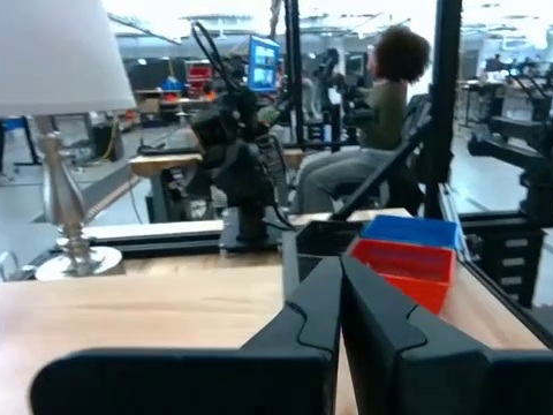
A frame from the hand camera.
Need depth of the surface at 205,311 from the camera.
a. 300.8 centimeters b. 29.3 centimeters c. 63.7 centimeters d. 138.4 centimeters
b
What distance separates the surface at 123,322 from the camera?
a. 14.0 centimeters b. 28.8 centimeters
b
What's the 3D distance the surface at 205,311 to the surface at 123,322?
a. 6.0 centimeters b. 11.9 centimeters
a
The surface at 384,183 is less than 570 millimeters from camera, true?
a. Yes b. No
b
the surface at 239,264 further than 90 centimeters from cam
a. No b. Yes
a
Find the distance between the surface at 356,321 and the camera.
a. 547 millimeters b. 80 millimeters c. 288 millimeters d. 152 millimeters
b
